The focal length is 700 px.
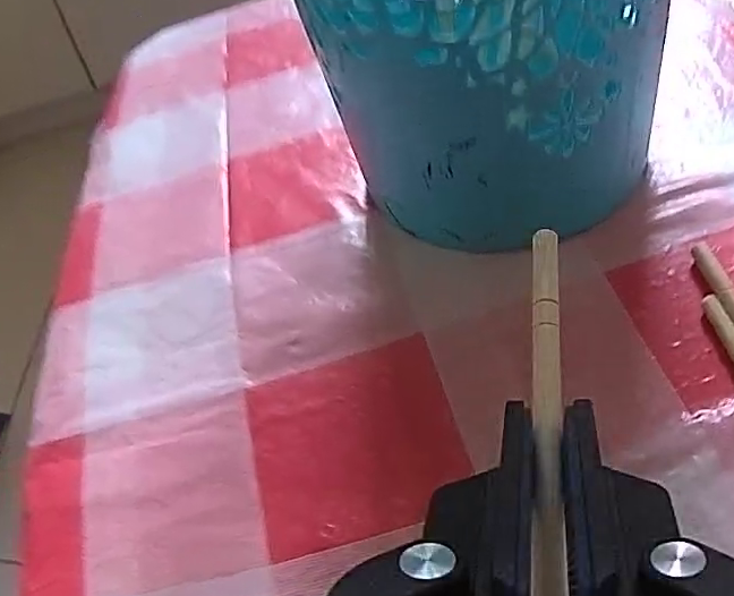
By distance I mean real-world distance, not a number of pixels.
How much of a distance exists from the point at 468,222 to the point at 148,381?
112 mm

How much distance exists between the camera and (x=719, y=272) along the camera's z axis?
181 mm

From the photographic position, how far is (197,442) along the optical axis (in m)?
0.194

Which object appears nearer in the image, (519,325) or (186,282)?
(519,325)

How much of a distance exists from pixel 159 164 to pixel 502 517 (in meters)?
0.244

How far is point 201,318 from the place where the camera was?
226 mm

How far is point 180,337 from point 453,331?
0.089 meters

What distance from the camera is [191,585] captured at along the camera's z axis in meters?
0.165

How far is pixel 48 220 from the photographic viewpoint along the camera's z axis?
43.21 inches

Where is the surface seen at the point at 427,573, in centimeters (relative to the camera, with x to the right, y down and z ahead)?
(0.6, 3.2, 7.7)

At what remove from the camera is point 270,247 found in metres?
0.240

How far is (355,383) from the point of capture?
195mm

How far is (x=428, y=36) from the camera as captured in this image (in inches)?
6.13

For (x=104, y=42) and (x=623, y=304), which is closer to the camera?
(x=623, y=304)

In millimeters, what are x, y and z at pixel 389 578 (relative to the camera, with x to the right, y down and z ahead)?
(1, 33, 77)

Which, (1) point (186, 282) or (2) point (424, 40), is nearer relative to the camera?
(2) point (424, 40)

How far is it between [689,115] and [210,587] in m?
0.226

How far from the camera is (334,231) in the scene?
0.780 feet

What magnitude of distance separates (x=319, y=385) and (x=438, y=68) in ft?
0.303

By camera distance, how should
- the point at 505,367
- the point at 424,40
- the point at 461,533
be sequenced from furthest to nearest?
the point at 505,367
the point at 424,40
the point at 461,533

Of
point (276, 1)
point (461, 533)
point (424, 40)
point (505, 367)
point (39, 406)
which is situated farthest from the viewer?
point (276, 1)

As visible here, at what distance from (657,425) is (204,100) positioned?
0.820ft

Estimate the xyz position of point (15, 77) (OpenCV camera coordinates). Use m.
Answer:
(-0.708, -0.398, 1.190)
